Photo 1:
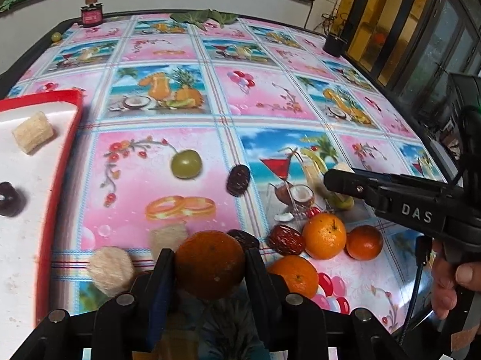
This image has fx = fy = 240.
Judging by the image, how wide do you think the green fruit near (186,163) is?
0.027 meters.
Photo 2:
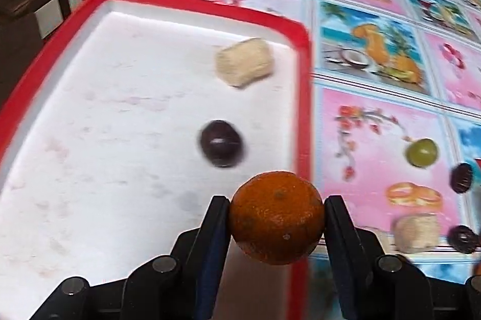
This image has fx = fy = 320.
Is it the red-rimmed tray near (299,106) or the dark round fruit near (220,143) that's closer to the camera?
The dark round fruit.
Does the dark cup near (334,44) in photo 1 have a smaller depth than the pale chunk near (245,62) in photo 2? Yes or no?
No.
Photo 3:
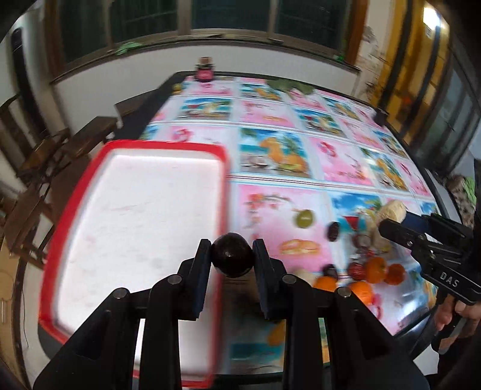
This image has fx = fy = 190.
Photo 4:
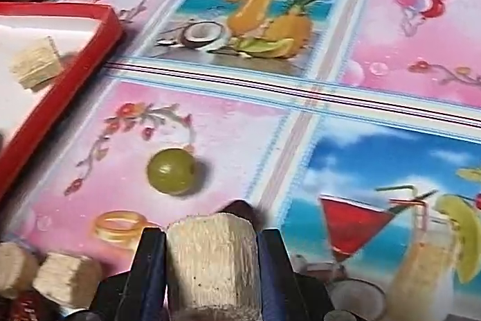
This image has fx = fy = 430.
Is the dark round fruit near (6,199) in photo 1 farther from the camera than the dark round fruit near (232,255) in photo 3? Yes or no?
Yes.
